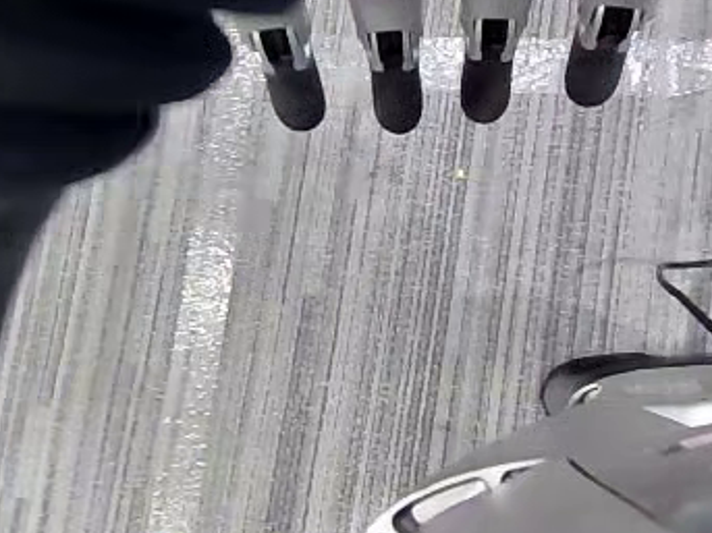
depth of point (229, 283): 63.6 centimeters.
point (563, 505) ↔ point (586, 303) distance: 44.9 centimeters.
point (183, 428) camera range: 64.2 centimeters.
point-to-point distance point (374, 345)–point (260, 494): 18.2 centimeters.
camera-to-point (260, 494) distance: 62.4 centimeters.
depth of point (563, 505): 15.3 centimeters.
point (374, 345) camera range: 60.6 centimeters.
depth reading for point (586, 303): 57.0 centimeters.
